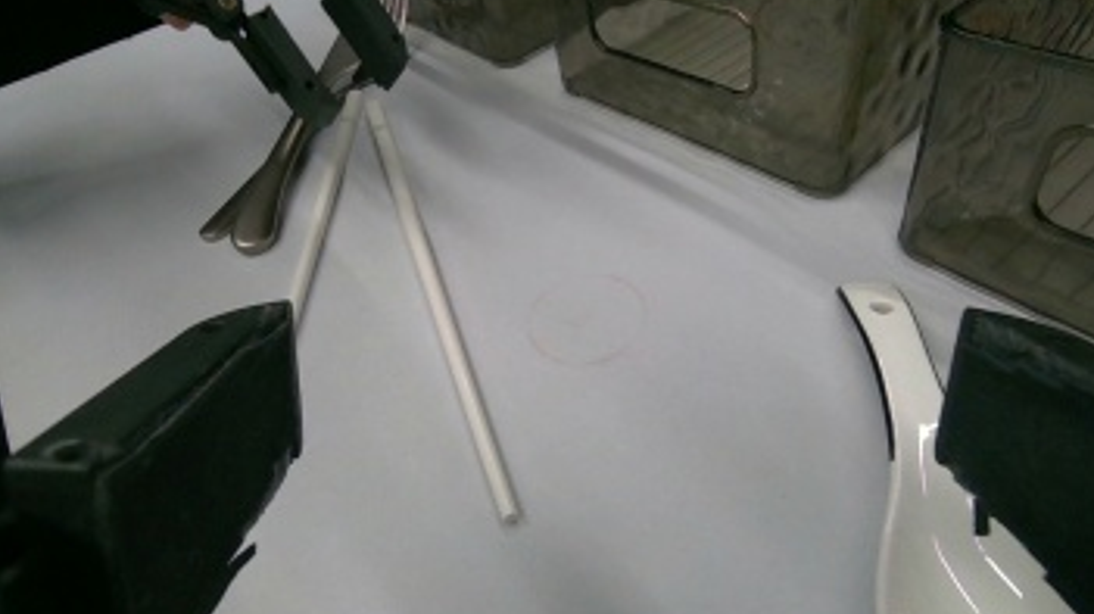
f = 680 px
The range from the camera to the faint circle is 9 in.
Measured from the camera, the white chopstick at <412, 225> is 11 in away.
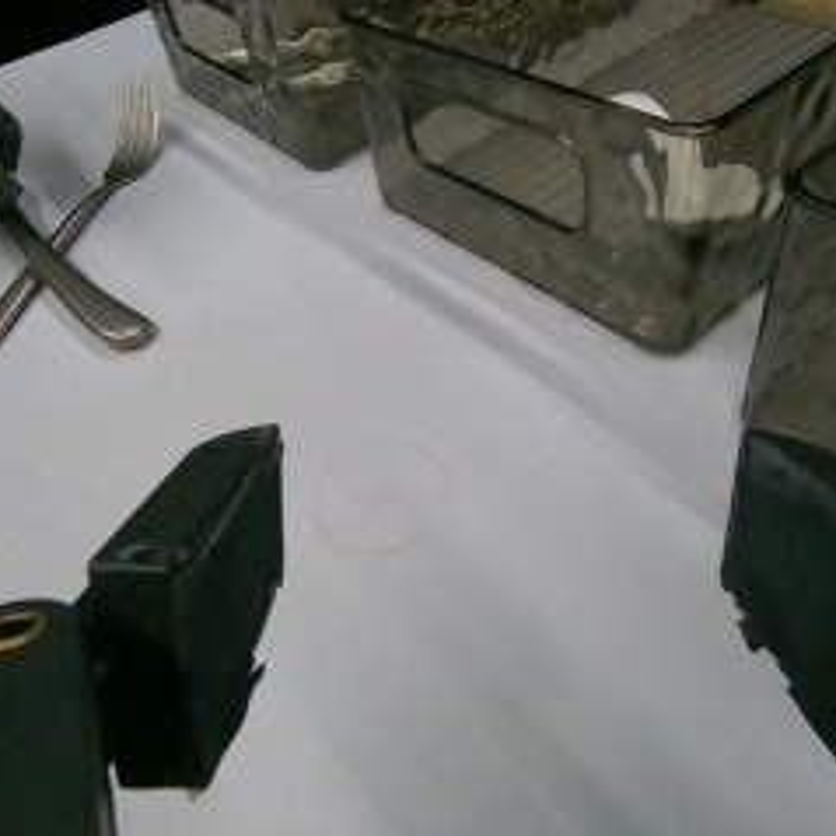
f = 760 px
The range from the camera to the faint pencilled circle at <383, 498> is 9 in.
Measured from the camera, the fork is 15 in away.
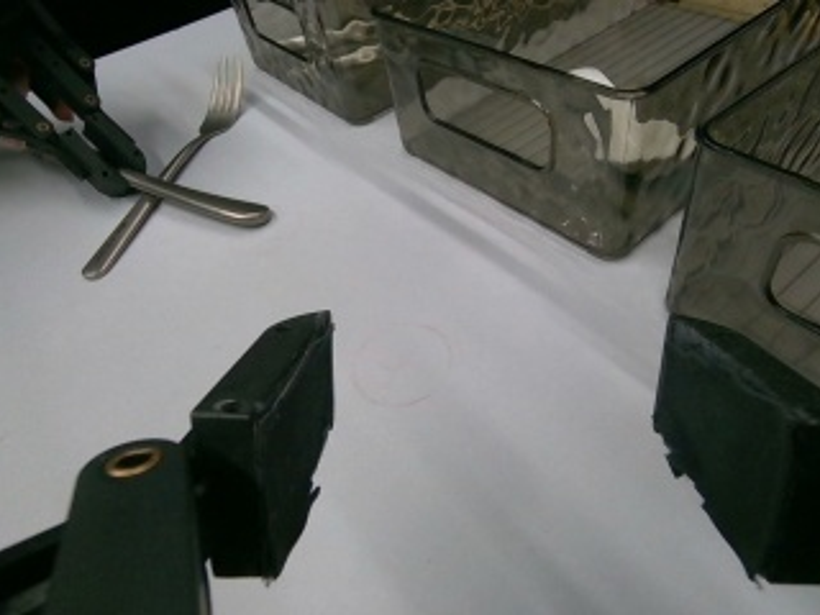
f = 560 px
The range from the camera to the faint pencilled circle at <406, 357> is 9 in.
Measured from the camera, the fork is 15 in away.
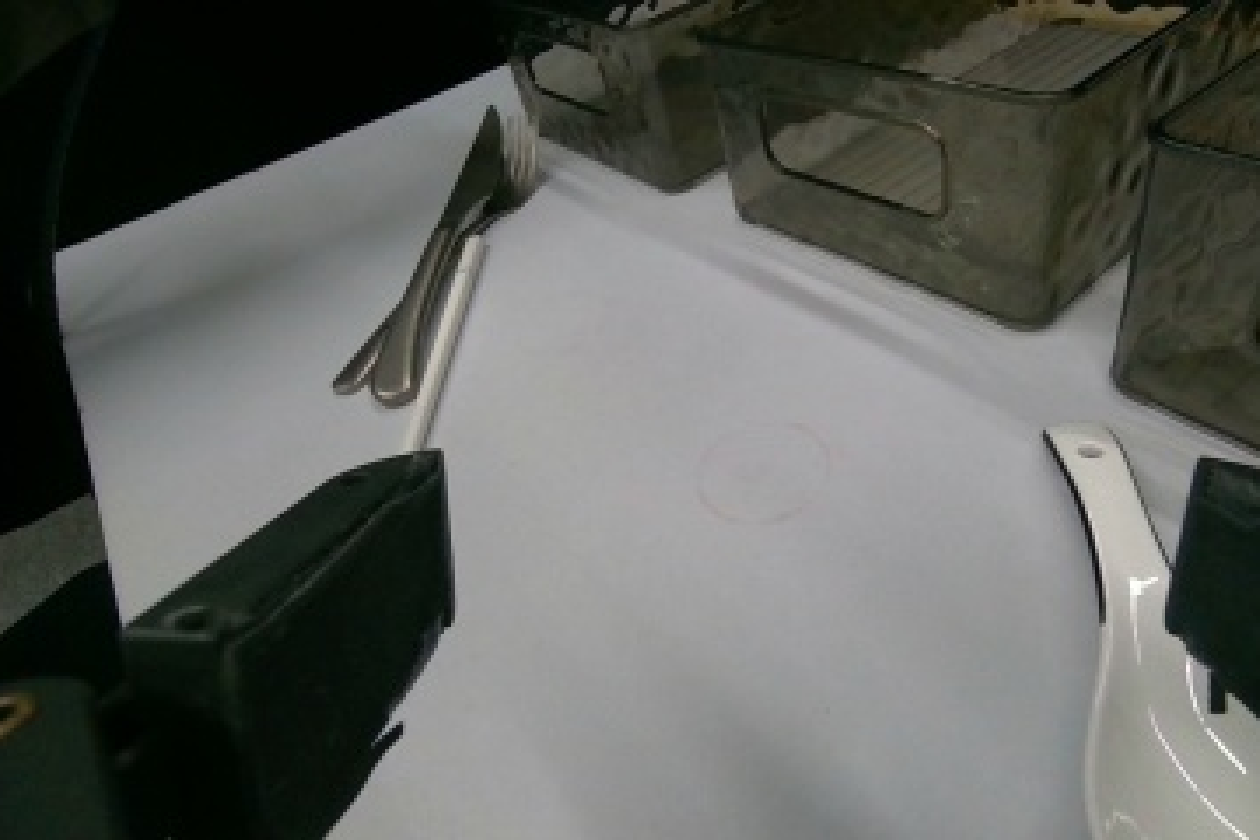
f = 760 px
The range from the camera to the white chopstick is 14 in.
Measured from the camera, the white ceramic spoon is 6 in away.
